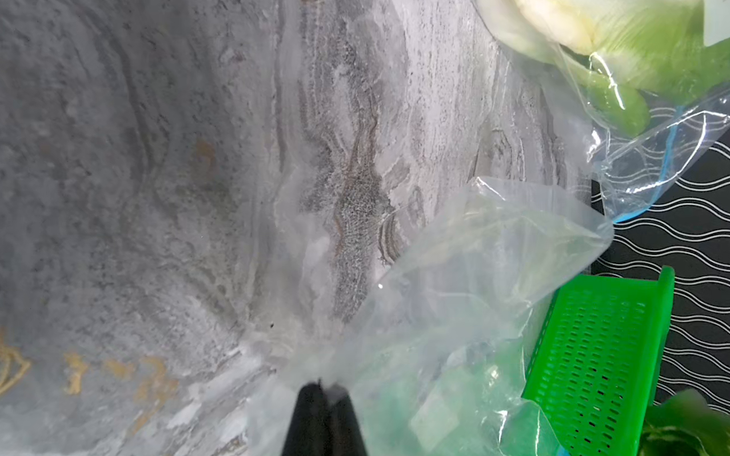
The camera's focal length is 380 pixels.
**Question:** how much further back is point (631, 308) compared to point (354, 198)
Use cm. Round it.
**Answer:** 27 centimetres

**Question:** closer one? point (306, 192) / point (22, 142)
**Answer:** Point (22, 142)

**Question:** Find the depth of point (336, 99). Use cm. Round it.
**Answer:** 16 centimetres

**Question:** which one is more distant point (92, 356) or point (17, 82)
**Answer:** Point (92, 356)

